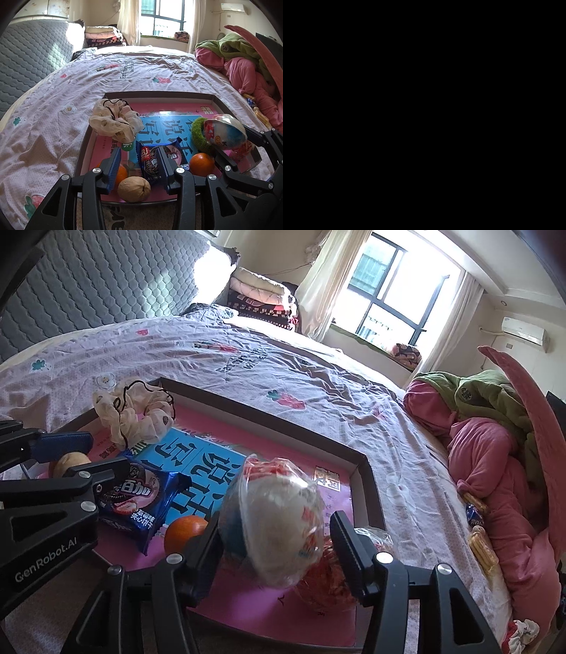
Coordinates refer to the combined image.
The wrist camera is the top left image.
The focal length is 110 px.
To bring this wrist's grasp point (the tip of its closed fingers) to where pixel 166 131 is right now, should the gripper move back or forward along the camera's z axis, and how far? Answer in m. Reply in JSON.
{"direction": "forward", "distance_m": 0.062}

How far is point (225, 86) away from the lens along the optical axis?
0.369 m

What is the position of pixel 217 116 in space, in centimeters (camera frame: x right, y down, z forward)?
(11.1, -0.7, 12.6)

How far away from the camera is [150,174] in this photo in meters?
0.115

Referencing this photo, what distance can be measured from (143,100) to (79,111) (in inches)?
6.18

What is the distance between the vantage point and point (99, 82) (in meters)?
0.338

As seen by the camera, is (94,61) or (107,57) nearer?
(94,61)

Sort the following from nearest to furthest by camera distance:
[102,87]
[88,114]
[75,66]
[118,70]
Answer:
[88,114] < [102,87] < [118,70] < [75,66]

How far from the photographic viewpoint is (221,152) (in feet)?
0.347

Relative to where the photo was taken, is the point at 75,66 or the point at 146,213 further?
the point at 75,66

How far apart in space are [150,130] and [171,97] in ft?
0.383

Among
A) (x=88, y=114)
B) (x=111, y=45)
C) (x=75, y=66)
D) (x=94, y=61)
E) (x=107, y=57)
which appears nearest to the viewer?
(x=88, y=114)

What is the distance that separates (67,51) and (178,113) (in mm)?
1183

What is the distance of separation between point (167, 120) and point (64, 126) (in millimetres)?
219

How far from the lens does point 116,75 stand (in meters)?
0.392

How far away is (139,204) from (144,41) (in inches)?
111.53

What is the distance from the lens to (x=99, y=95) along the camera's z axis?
0.943ft

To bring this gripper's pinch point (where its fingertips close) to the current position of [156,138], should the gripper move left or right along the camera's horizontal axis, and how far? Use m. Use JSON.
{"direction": "right", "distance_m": 0.029}

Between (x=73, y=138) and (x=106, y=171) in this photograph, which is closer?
(x=106, y=171)

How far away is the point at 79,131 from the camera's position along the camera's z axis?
0.614 ft

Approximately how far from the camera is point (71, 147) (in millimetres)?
160

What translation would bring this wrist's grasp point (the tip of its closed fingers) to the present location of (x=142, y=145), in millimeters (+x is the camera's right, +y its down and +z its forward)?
(4, -3, 11)

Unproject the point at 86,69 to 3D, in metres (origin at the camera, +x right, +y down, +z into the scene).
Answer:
(-0.261, -0.254, 0.446)

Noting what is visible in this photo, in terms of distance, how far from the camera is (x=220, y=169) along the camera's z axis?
0.095 metres

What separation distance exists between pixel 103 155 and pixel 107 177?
0.303 feet

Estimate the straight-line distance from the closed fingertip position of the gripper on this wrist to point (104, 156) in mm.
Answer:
63

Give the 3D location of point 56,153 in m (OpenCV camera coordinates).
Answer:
(-0.155, 0.060, 0.153)
